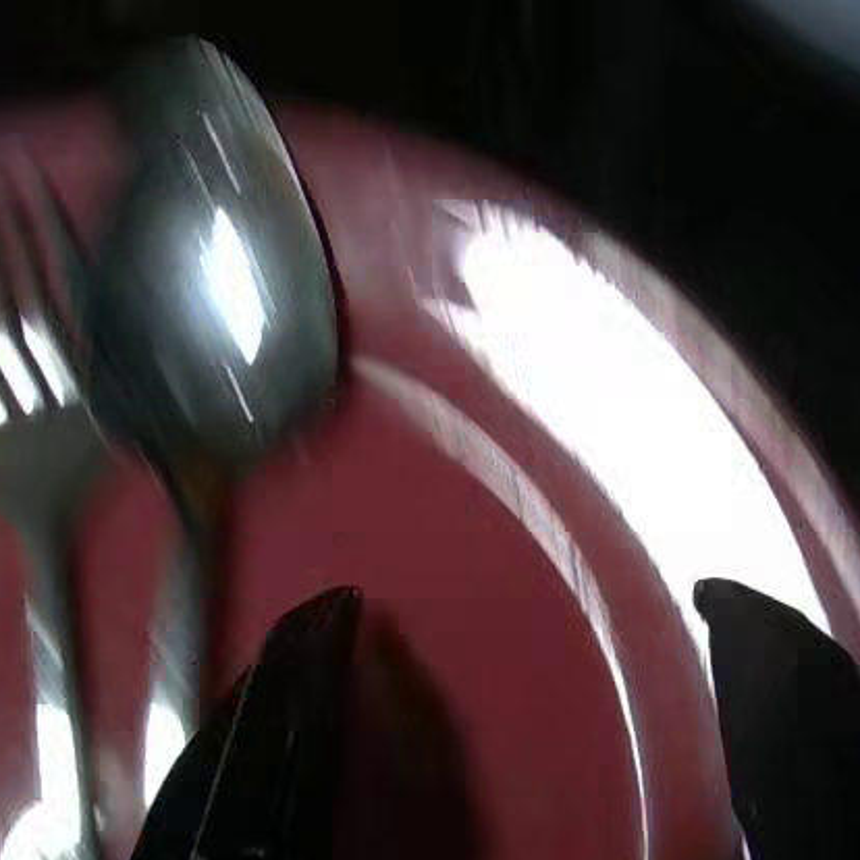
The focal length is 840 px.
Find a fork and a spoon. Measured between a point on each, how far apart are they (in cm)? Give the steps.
Fork: pixel (5, 347), depth ≈ 12.9 cm
Spoon: pixel (208, 310), depth ≈ 12.5 cm
Difference across the image ≈ 3.3 cm
Depth difference = 12.9 - 12.5 = 0.4 cm
Straight-line distance = sqrt(difference across the image^2 + depth difference^2) = sqrt(3.3^2 + 0.4^2) = 3.3 cm
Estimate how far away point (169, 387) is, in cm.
12.5
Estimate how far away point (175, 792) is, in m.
0.08
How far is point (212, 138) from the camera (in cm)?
12.8
